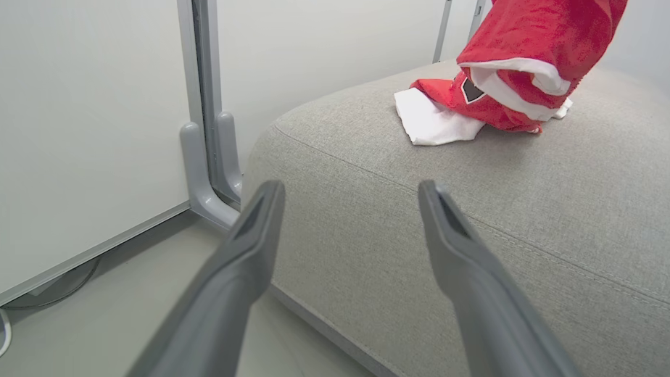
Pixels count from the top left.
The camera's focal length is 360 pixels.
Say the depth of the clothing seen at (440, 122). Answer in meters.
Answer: roughly 0.409 m
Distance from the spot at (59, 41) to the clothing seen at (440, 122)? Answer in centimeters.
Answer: roughly 49.6 cm
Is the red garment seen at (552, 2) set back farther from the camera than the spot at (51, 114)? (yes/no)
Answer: no
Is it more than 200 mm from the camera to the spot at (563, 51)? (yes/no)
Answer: yes
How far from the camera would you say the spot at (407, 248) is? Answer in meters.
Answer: roughly 0.342 m
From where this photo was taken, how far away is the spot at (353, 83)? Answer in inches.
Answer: roughly 41.2 in
